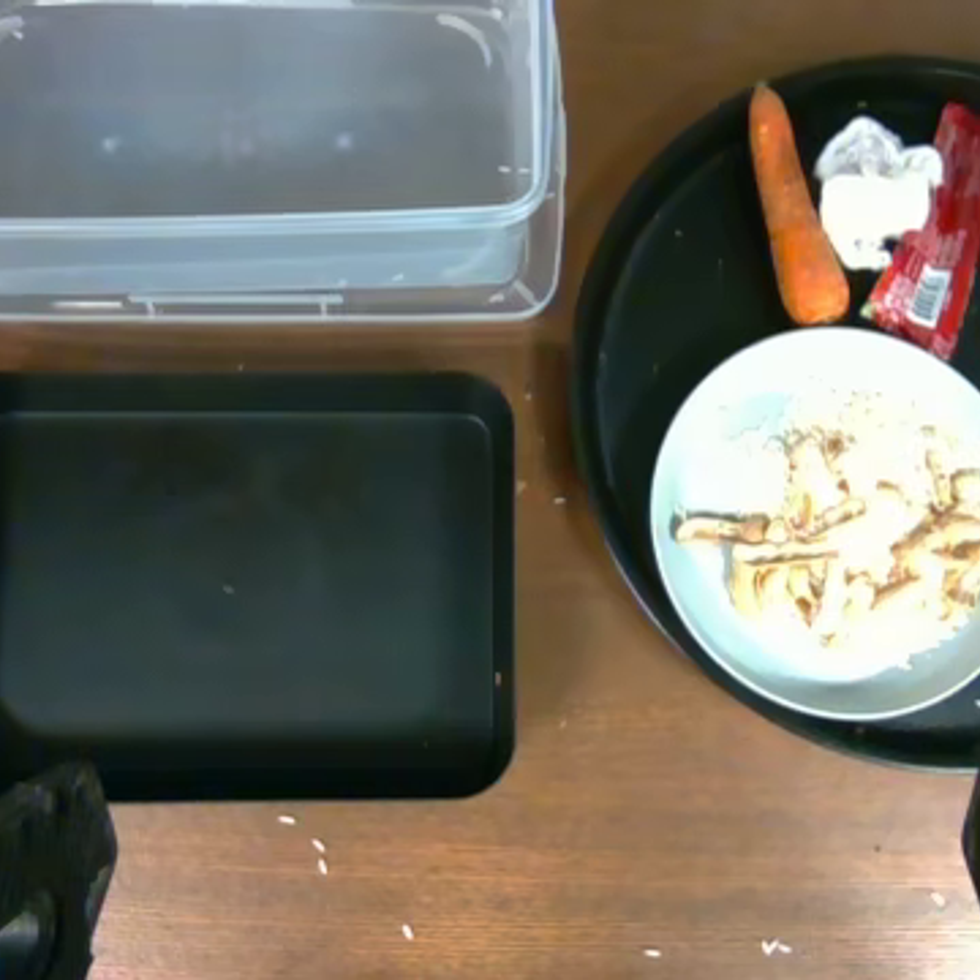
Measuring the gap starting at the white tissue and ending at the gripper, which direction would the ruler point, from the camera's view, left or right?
left
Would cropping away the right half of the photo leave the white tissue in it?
no
